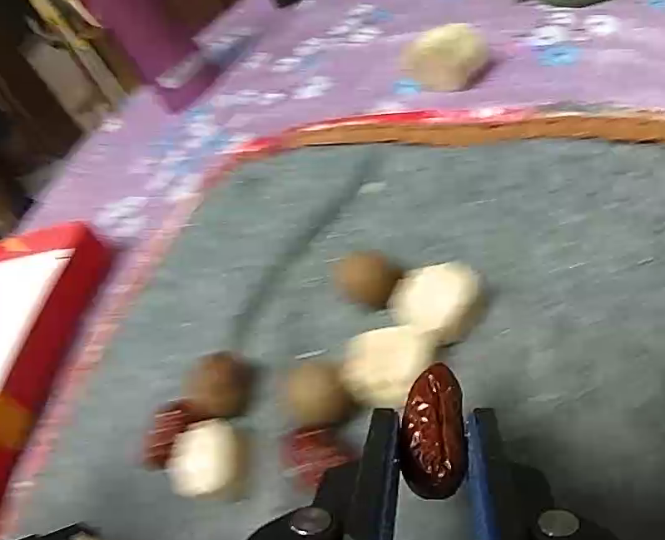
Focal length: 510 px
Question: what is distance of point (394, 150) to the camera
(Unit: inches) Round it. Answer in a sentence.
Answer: The range from the camera to point (394, 150) is 10in.

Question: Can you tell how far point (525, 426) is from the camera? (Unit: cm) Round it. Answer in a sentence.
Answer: Point (525, 426) lies at roughly 14cm from the camera.

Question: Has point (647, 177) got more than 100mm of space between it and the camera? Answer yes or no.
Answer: Yes.

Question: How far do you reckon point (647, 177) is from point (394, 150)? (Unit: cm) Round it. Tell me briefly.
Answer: Straight-line distance, point (647, 177) to point (394, 150): 12cm.

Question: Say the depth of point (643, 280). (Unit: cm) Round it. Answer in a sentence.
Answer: Point (643, 280) is at a depth of 15cm.

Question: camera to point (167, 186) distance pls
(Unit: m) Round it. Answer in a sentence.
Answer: From the lens, point (167, 186) is about 0.36m away.

